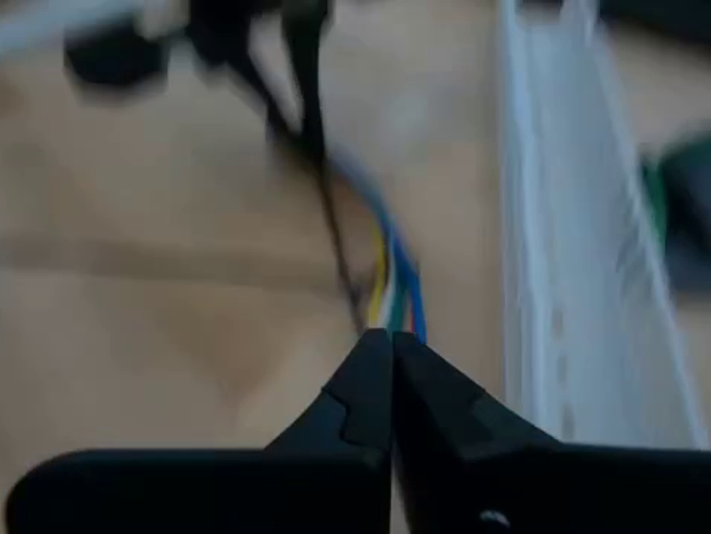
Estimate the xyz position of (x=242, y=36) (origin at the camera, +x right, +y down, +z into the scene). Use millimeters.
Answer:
(-59, -119, 247)

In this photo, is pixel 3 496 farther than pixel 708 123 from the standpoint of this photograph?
No

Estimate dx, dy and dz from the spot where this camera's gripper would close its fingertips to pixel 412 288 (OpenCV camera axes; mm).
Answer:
(23, -8, 138)

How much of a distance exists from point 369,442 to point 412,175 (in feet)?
0.81

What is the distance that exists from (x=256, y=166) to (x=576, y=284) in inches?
7.64

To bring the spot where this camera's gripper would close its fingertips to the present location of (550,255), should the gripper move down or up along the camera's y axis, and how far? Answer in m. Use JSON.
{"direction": "up", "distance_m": 0.024}

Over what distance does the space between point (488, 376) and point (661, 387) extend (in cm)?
6.8

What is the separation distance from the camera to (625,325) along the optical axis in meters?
0.23

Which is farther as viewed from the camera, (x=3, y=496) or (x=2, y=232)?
(x=2, y=232)

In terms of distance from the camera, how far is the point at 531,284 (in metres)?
0.24

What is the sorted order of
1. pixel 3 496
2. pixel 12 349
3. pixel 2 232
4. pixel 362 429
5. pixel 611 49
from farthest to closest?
pixel 611 49 → pixel 2 232 → pixel 12 349 → pixel 3 496 → pixel 362 429

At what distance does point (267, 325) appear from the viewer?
23.9 cm

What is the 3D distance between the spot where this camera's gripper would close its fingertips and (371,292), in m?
0.14

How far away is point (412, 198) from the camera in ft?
0.93

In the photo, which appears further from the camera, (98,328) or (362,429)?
(98,328)

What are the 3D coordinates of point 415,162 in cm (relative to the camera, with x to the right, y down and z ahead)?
(3.6, -6.4, 30.0)

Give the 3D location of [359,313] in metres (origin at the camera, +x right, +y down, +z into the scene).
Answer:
(0.001, 0.023, 0.240)

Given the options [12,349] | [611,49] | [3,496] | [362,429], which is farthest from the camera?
[611,49]

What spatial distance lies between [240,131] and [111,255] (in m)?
0.12

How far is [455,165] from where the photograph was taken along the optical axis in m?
0.30

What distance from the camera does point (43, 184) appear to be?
0.30 meters

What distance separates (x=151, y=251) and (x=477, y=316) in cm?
17.9

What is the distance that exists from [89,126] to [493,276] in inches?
11.47

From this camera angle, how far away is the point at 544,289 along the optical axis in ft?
0.78

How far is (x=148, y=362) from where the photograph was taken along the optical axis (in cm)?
22.9

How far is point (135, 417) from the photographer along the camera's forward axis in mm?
214

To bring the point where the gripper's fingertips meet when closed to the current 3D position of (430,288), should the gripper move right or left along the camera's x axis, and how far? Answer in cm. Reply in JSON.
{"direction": "right", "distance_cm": 3.2}
